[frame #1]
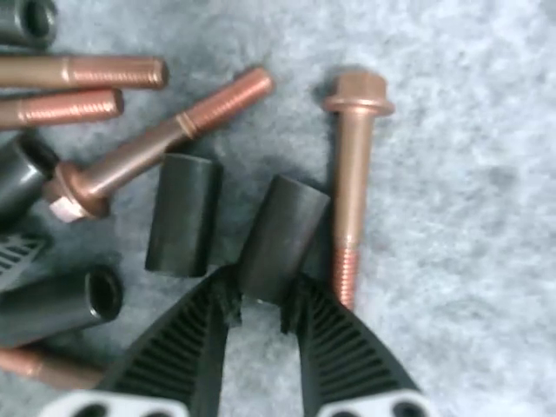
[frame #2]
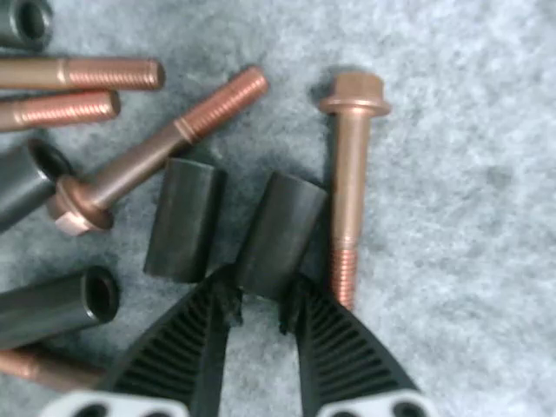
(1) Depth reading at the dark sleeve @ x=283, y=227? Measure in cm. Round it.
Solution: 11 centimeters
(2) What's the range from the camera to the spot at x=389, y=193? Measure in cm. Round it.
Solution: 13 centimeters
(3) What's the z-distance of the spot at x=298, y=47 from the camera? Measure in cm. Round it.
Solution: 12 centimeters
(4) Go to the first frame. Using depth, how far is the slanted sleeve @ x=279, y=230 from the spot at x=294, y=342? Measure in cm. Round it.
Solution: 4 centimeters
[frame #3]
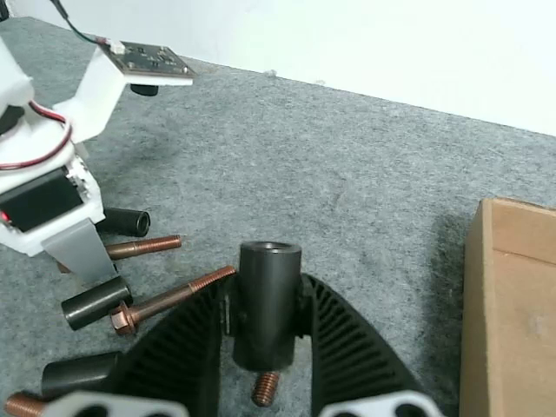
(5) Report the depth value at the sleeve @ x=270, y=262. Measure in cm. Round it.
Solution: 12 centimeters
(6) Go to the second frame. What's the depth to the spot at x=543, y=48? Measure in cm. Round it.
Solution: 12 centimeters
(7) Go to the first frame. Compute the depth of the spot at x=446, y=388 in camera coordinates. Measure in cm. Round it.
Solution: 13 centimeters
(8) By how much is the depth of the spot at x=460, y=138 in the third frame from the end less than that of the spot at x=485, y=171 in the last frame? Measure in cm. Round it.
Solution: 21 centimeters
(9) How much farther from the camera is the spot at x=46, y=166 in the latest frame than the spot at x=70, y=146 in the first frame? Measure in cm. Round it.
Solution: 5 centimeters
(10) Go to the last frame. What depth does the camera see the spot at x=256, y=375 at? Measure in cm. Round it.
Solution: 20 centimeters
